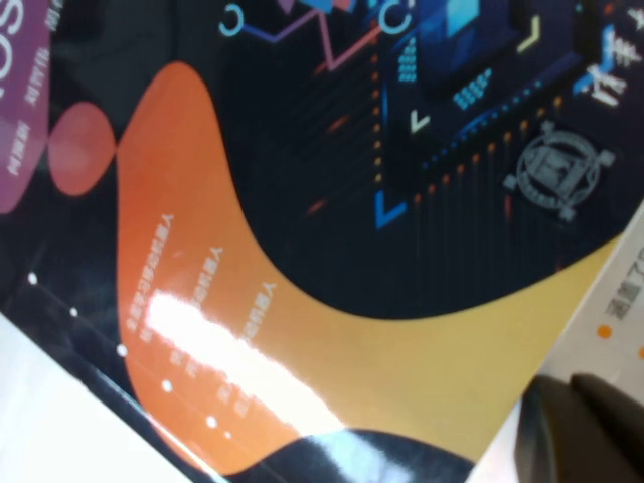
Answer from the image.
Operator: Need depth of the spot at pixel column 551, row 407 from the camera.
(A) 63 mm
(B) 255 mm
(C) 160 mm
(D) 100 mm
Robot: D
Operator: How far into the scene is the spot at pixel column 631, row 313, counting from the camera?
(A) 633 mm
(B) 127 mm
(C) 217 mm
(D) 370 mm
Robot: B
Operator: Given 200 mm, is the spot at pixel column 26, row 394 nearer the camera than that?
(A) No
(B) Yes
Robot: A
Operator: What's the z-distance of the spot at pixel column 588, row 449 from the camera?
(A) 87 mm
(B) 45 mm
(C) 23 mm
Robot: A
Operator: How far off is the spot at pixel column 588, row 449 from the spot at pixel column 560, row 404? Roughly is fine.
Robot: 14 mm
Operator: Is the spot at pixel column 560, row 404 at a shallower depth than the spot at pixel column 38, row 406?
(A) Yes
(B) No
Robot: A
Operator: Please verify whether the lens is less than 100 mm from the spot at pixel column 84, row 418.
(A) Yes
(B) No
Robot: B
